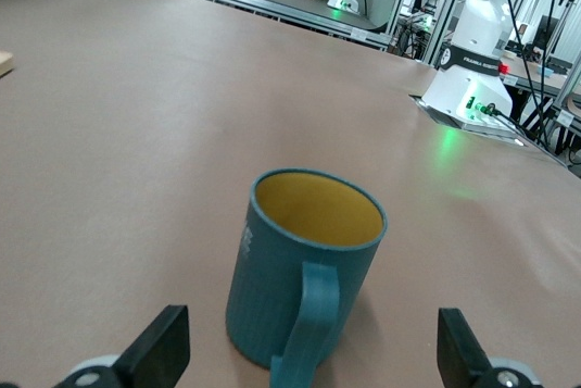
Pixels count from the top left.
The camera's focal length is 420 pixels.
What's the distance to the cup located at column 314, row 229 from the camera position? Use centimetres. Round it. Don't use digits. twenty-seven centimetres
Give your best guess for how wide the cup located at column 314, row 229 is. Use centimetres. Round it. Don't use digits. seven centimetres
